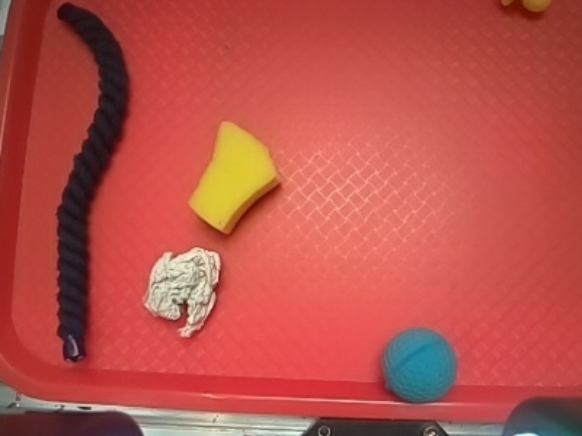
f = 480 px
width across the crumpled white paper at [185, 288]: 43 millimetres
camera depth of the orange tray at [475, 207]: 318 millimetres
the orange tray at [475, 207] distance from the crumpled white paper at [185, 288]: 197 millimetres
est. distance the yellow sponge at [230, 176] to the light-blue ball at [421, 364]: 164 millimetres
